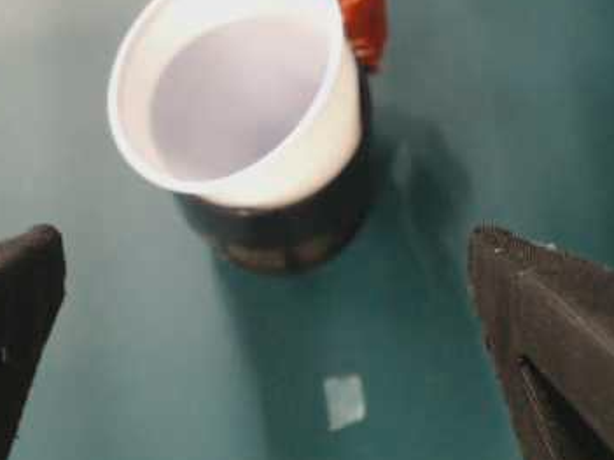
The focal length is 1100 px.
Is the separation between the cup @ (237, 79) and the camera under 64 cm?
Yes.
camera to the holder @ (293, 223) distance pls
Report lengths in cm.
35.0 cm.
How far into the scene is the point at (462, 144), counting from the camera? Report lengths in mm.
403 mm.
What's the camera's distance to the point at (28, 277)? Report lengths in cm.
11.0 cm.
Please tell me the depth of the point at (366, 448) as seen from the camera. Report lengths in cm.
36.1 cm.
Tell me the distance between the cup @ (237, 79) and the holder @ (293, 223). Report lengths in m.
0.054 m.
